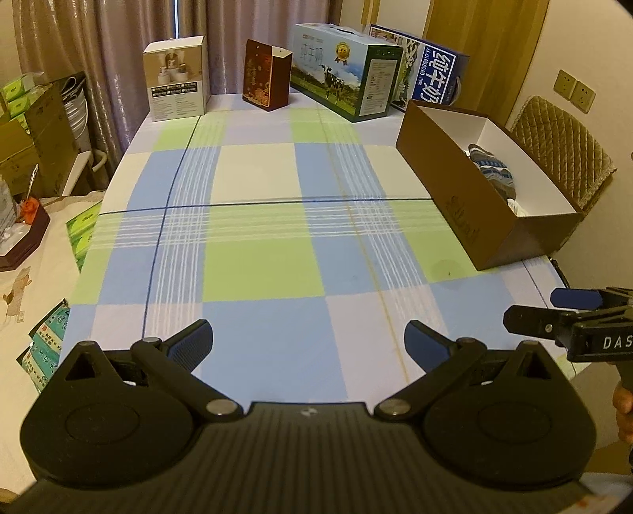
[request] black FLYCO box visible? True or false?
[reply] False.
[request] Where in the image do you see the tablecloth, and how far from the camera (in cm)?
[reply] (253, 273), 36.5 cm
